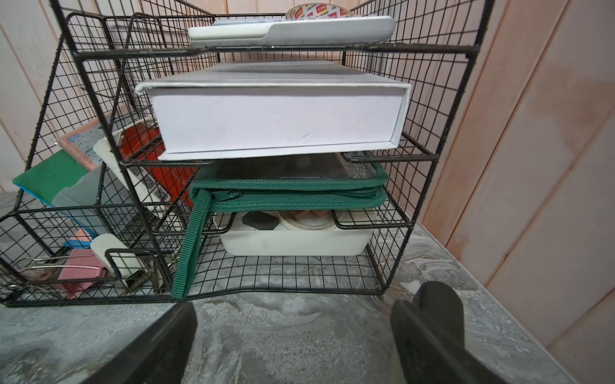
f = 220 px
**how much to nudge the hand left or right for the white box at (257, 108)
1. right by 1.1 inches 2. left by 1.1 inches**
2.

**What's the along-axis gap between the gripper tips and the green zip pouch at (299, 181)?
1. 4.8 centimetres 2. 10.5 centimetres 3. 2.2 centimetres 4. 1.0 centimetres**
2.

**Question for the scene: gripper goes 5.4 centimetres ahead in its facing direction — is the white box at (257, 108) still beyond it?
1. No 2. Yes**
2.

